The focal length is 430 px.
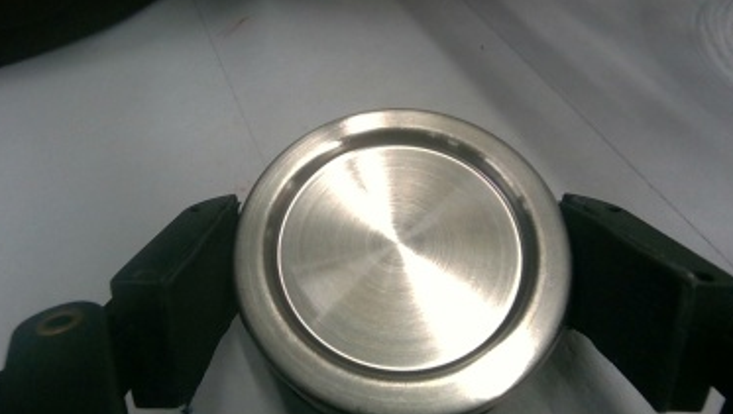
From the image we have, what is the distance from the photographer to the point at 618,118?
127 millimetres

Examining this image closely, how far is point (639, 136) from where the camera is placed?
12.4 cm

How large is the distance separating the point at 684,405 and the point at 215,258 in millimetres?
80

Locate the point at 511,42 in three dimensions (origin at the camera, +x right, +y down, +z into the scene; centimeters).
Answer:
(5.0, -5.7, 14.5)

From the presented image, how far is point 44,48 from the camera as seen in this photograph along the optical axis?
6.10 inches

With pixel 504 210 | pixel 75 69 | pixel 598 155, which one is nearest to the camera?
pixel 504 210

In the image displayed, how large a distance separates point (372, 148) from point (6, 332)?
0.332ft

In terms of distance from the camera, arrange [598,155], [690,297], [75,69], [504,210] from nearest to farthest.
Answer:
[690,297], [504,210], [598,155], [75,69]

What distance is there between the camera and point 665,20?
0.483 feet

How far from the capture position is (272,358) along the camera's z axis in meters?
0.072

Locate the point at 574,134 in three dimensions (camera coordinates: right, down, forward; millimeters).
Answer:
(61, -21, 125)

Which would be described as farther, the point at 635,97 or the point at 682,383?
the point at 635,97

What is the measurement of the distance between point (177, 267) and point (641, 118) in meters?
0.131

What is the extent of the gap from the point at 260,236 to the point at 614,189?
94 mm

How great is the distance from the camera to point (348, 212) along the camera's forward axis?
0.084 metres

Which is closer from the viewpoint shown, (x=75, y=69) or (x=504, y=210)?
(x=504, y=210)

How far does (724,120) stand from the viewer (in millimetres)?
125

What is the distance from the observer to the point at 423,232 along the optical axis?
0.081 metres

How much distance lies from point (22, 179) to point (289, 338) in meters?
0.110

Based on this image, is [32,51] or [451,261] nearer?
[451,261]

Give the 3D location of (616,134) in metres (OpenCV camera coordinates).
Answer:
(0.072, -0.021, 0.124)

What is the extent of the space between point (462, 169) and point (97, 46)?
0.147 m

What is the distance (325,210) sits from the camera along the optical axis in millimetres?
84
